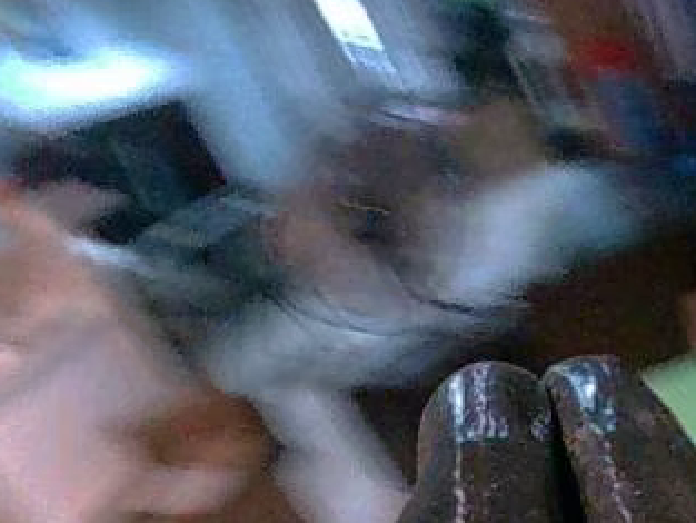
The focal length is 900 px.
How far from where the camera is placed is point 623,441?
0.235ft

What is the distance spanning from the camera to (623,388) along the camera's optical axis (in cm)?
8.0

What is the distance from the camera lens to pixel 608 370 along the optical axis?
8.4 centimetres

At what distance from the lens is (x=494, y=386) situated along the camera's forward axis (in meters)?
0.082

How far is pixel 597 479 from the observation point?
6.9 centimetres

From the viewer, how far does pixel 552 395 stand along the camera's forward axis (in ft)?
0.277

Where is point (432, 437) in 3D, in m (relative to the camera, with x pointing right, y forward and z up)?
(0.008, 0.080, -0.016)

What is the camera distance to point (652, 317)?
0.924 metres

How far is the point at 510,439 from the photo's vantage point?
7.5 centimetres

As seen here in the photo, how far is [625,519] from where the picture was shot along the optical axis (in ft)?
0.210
